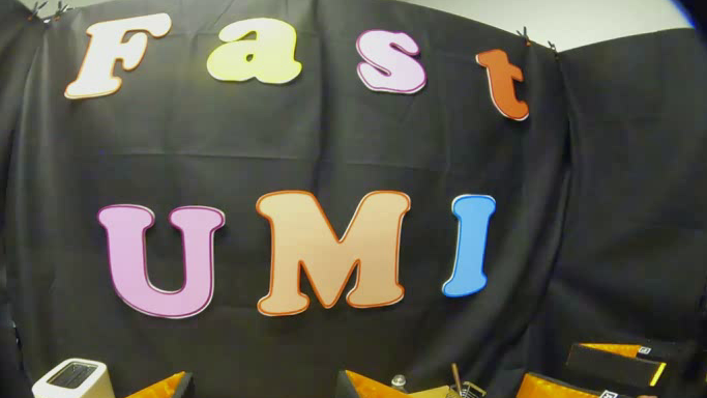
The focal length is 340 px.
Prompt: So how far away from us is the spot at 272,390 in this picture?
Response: 65.0 centimetres.

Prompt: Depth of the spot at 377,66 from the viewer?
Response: 75.7 centimetres.

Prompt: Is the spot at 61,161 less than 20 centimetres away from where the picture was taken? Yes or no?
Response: No.

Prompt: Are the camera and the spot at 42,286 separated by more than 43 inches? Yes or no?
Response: No.

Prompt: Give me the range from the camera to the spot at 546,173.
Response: 83.2 centimetres.

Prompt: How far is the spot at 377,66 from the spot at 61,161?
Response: 81.2 centimetres.

